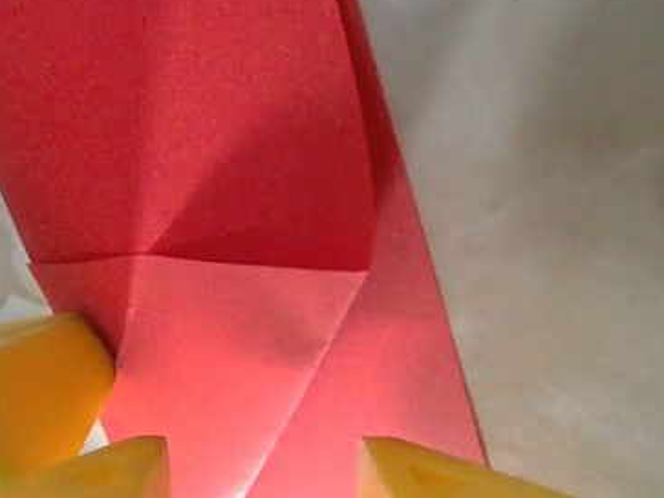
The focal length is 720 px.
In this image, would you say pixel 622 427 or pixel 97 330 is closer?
pixel 622 427

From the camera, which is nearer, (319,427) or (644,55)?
(644,55)

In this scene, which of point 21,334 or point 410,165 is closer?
point 410,165

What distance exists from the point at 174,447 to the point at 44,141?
0.066 m

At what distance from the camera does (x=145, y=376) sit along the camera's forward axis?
0.458 ft

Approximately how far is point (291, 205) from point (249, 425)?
0.047 metres

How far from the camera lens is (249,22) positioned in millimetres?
86

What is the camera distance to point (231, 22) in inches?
3.45

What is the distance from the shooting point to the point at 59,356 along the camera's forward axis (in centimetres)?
13.3

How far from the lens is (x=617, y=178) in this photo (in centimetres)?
6.9

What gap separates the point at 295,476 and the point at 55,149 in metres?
0.071

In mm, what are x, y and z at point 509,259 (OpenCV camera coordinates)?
(19, 1, 80)

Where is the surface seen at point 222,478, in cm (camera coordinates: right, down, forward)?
(-2.1, 4.4, 13.9)

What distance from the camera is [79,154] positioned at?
121 mm

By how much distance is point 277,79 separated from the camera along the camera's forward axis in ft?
0.287

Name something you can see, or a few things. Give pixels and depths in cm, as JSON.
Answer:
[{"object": "paper", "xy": [132, 26], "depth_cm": 9.9}]

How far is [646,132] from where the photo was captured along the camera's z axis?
0.215 feet
